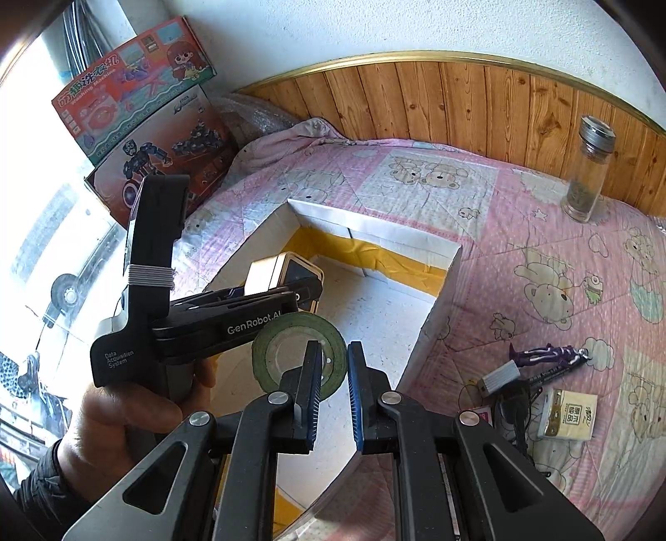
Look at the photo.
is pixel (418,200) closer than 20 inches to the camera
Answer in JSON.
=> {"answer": true}
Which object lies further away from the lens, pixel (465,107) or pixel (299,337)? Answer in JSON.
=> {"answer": "pixel (465,107)"}
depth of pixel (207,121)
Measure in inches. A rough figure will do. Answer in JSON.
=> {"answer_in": 24}
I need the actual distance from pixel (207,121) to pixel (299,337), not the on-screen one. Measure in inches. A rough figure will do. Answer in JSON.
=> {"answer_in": 32}
